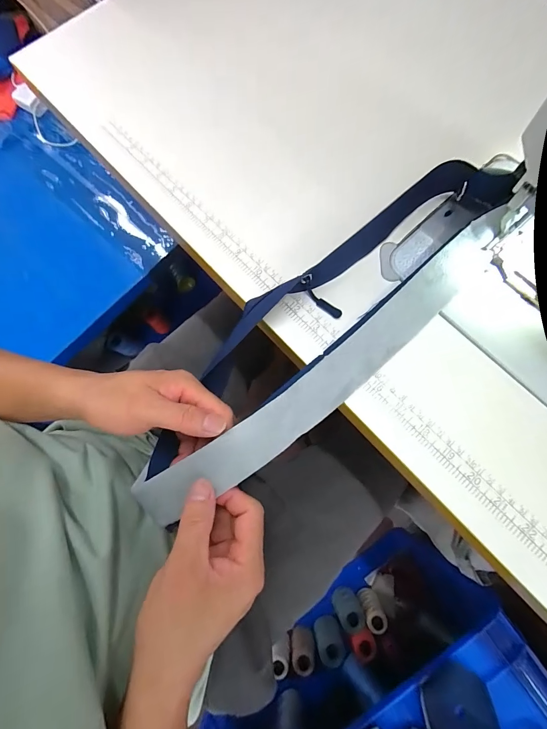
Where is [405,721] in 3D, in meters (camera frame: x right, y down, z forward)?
(0.176, 0.477, 0.430)

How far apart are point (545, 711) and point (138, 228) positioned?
96.8 centimetres

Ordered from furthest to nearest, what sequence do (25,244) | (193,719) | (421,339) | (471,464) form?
(25,244) → (193,719) → (421,339) → (471,464)

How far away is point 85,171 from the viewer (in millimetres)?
643

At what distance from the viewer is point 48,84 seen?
474 mm

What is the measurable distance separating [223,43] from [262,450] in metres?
0.658

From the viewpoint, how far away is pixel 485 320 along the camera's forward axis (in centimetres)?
29.5

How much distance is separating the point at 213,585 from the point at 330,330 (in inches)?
8.45

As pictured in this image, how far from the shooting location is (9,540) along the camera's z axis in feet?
0.667

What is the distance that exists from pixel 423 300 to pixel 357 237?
0.082 metres

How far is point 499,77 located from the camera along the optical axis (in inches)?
20.36

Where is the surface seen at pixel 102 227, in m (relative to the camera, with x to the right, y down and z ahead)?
(-0.324, -0.260, 0.611)

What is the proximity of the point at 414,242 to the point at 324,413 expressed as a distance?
0.191 m

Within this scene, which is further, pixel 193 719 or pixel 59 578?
pixel 193 719

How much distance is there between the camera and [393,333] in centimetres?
28.1

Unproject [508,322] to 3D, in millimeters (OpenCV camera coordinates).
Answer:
(215, -39, 294)

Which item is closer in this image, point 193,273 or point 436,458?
point 436,458

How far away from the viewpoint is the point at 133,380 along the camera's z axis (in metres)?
0.251

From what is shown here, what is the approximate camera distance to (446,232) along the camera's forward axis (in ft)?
1.022

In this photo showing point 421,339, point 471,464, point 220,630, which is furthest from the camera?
point 421,339

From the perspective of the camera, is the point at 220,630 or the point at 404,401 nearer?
the point at 220,630

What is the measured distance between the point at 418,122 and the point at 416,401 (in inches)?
23.14

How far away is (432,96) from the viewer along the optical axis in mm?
560
